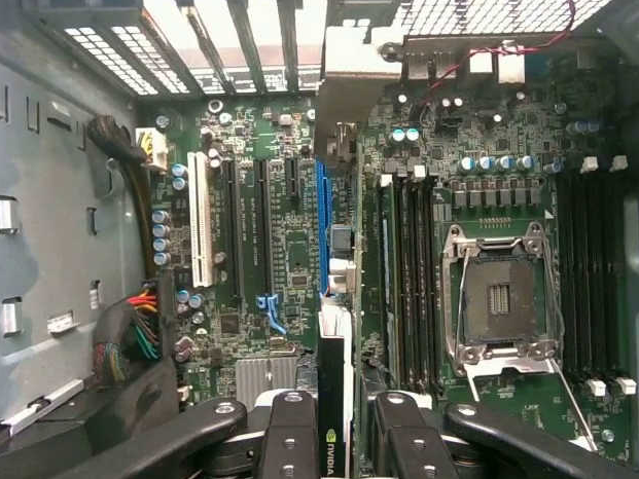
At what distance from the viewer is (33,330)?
0.530 feet

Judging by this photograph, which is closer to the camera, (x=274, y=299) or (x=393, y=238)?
(x=393, y=238)

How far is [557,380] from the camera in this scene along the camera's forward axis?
27.7cm

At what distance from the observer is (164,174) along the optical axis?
0.877ft

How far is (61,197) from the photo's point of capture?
18.5 centimetres

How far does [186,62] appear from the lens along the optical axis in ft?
0.71

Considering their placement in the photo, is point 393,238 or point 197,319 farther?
point 197,319

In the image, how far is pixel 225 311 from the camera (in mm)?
270

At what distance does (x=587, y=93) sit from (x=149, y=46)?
279mm

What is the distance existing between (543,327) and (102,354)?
273mm

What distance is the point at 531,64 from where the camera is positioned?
0.875 ft

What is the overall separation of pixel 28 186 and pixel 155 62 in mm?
94

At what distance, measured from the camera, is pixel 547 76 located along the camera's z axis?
0.28m

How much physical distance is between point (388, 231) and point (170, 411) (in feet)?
0.56

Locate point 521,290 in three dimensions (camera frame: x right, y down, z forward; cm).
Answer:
(13.7, 3.5, 27.5)

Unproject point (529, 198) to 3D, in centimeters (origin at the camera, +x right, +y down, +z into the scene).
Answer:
(14.2, -2.7, 27.3)

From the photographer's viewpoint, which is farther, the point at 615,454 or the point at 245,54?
the point at 615,454
